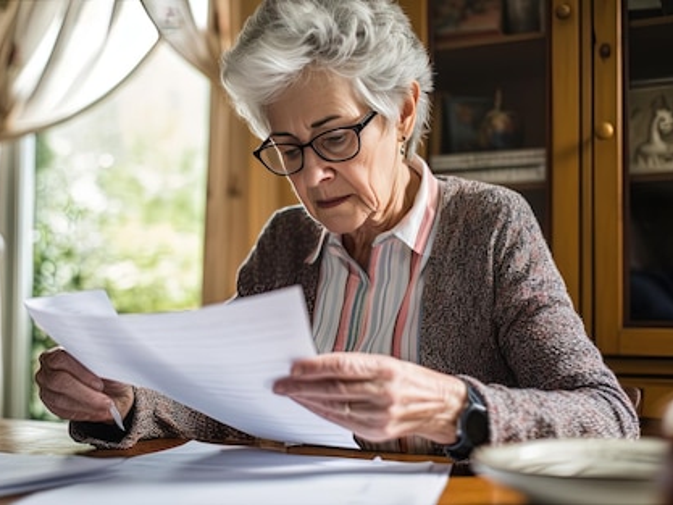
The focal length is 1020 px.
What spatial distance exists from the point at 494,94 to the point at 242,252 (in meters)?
0.78

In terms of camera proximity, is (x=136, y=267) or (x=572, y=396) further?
(x=136, y=267)

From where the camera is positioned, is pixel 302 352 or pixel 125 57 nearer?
pixel 302 352

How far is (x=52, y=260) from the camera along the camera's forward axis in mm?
3431

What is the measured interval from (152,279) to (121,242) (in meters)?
0.17

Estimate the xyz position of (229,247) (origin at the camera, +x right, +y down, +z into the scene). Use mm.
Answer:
(-288, -13, 2740)

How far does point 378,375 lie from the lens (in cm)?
92

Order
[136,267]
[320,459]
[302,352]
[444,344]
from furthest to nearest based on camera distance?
[136,267]
[444,344]
[320,459]
[302,352]

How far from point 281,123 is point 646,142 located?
1132 millimetres

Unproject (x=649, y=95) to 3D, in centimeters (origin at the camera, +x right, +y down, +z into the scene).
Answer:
(69, -35, 229)

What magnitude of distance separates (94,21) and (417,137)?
1.83 metres

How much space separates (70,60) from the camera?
3.15m

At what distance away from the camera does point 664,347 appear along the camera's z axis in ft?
7.31

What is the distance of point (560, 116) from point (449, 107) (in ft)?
1.00

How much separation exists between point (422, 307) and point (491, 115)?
109 cm

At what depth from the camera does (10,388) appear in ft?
11.1

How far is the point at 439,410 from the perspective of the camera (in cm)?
97

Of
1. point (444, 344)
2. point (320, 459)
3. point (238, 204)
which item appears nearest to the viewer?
point (320, 459)

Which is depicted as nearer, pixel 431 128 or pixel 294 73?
pixel 294 73

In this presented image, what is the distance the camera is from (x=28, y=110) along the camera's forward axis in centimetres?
319

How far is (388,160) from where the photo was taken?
1513mm

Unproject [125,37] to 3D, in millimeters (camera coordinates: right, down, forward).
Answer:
(-642, -653, 3059)

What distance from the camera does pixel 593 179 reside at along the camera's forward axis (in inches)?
89.5
